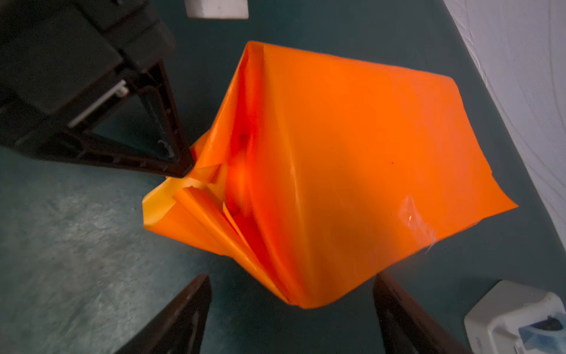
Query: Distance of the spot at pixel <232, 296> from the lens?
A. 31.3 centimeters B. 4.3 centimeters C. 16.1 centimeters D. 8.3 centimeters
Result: C. 16.1 centimeters
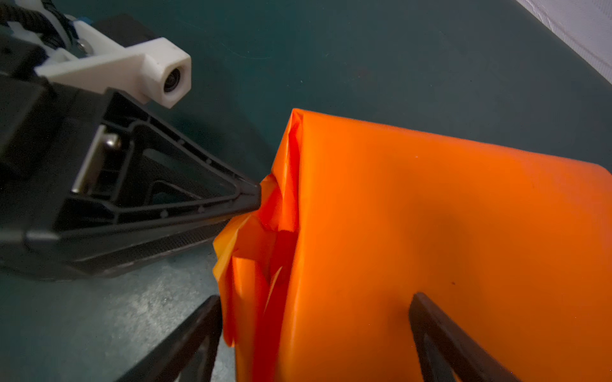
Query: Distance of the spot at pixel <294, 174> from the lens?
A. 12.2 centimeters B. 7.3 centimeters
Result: A. 12.2 centimeters
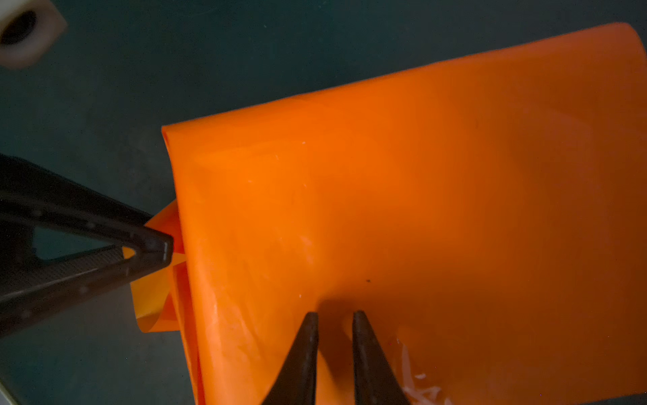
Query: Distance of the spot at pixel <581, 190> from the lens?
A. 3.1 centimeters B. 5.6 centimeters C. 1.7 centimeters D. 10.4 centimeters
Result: D. 10.4 centimeters
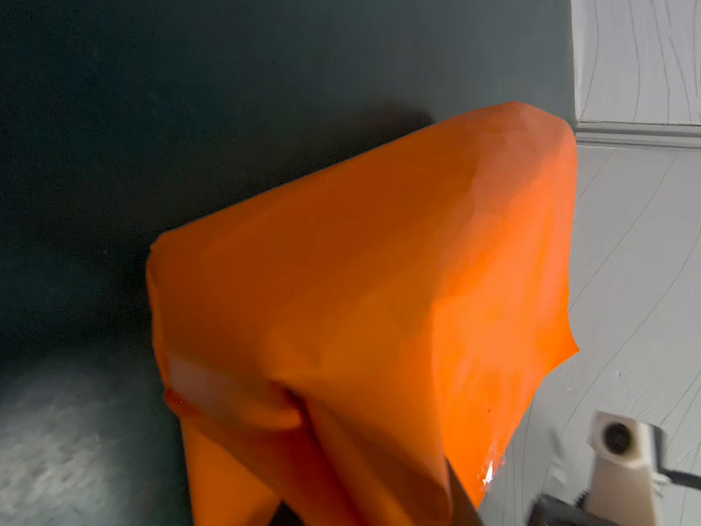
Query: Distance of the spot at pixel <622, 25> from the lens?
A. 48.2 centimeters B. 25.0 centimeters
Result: A. 48.2 centimeters
